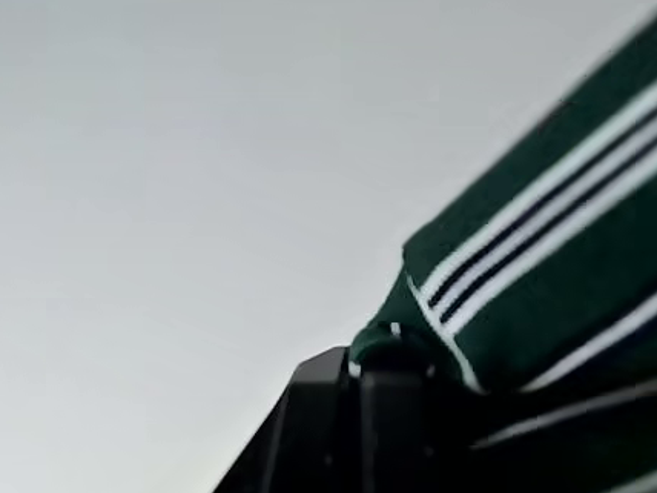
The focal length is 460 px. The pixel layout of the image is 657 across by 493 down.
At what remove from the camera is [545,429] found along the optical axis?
0.086m

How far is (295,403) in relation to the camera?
0.069 m

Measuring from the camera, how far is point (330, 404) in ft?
0.226

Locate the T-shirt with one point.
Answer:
[648,212]

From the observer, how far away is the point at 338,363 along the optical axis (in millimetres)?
78

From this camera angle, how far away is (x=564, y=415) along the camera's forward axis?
0.085 m

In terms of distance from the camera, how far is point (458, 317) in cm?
8.4

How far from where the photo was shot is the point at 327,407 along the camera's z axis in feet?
0.223

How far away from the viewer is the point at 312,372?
0.077 meters
